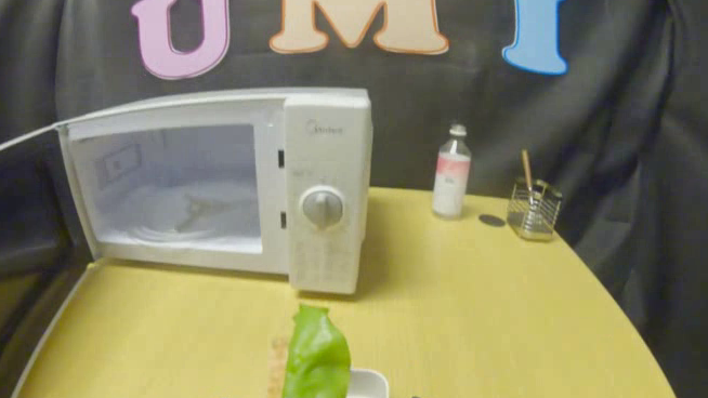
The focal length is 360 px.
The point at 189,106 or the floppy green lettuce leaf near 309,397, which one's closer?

the floppy green lettuce leaf near 309,397

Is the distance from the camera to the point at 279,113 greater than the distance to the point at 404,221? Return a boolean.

false

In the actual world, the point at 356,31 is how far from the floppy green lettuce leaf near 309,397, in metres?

approx. 0.721m

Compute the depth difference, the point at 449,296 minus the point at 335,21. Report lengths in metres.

approx. -0.219m

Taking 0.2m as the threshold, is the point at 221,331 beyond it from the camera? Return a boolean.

true

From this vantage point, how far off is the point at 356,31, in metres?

approx. 0.647m

